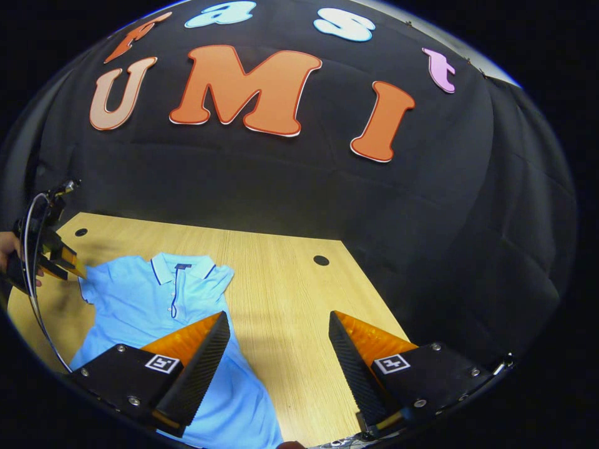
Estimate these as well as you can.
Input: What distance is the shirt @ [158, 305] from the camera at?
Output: Roughly 29 centimetres.
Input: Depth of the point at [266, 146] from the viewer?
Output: It's 48 centimetres away.
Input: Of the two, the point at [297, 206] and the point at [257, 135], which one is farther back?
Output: The point at [297, 206] is deeper.
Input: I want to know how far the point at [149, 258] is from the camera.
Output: The point at [149, 258] sits about 40 centimetres away.
